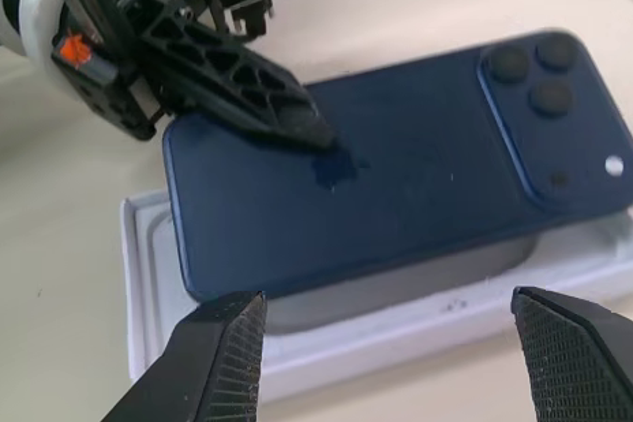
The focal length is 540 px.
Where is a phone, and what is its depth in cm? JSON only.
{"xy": [495, 142], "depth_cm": 18.7}
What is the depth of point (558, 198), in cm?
17.6
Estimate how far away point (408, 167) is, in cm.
18.3
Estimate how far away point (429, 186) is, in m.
0.18
